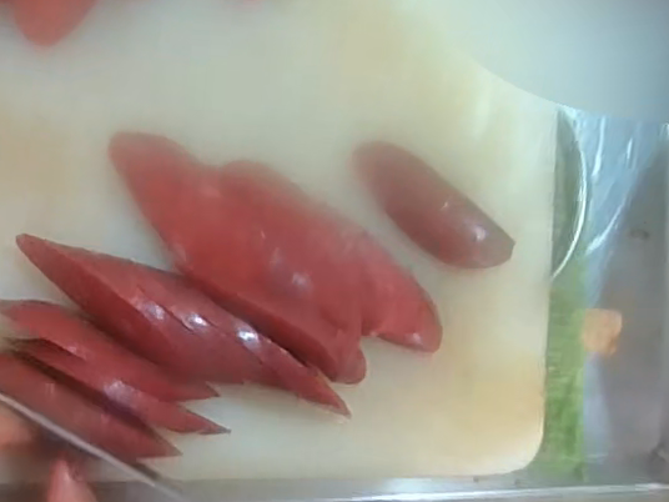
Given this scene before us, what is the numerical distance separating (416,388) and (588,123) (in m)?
0.17

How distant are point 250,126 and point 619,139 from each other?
207 mm

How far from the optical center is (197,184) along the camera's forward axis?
0.31 meters

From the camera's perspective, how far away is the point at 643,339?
16.45 inches

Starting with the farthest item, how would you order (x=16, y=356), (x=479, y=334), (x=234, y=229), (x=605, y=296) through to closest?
(x=605, y=296) > (x=479, y=334) > (x=234, y=229) > (x=16, y=356)

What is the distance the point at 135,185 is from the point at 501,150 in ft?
0.59

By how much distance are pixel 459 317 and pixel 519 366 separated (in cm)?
4.2

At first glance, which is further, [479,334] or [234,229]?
[479,334]

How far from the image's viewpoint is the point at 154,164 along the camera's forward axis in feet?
1.02

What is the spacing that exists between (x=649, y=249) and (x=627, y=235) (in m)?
0.01

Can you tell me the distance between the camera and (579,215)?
1.293ft

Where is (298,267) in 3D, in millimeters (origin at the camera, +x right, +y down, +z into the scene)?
(-17, 8, 313)

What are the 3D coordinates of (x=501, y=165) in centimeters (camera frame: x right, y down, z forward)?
(7.9, -4.0, 37.1)

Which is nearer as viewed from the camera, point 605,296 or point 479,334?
point 479,334

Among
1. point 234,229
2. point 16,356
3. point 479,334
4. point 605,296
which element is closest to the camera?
point 16,356

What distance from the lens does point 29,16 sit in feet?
0.99

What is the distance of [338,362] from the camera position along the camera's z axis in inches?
12.44

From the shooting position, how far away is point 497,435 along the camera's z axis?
36.6 cm

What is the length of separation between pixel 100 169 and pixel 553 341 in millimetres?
252

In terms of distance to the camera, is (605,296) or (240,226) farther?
(605,296)

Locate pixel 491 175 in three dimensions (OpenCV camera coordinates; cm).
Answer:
(7.4, -3.5, 36.9)

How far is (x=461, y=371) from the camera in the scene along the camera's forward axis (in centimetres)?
36.1

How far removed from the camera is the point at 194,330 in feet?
0.92
